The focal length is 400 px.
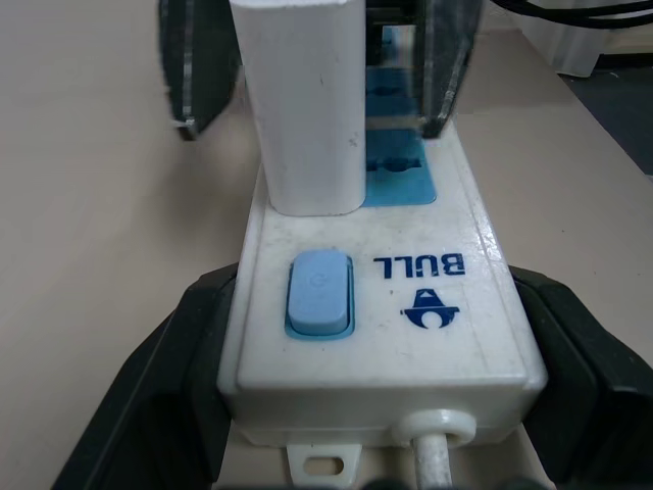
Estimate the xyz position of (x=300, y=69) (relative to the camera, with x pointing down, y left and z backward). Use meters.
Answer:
(-0.030, 0.004, -0.068)

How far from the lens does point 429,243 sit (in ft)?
0.284

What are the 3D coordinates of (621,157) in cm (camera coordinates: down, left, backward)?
(-3.5, -11.6, -15.6)

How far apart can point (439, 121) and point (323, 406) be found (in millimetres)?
57

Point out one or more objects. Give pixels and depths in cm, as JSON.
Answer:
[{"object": "blue socket", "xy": [400, 181], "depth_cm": 10.0}, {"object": "blue rocker switch", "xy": [320, 295], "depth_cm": 7.5}]

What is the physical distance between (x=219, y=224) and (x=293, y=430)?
0.268 ft

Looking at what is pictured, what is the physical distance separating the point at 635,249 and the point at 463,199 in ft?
0.233

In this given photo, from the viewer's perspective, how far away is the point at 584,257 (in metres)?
0.123

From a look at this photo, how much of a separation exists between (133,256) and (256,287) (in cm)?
7.1

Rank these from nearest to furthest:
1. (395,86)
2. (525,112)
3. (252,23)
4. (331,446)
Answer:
1. (252,23)
2. (331,446)
3. (395,86)
4. (525,112)

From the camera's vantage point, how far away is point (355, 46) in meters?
0.067

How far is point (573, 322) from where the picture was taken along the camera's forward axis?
0.225 feet

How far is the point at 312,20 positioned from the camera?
0.201ft

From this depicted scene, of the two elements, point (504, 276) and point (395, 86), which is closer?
point (504, 276)

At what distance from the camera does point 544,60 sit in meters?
0.219

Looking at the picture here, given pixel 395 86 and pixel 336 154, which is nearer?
pixel 336 154

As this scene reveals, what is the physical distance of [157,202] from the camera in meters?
0.150

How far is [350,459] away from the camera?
83 millimetres
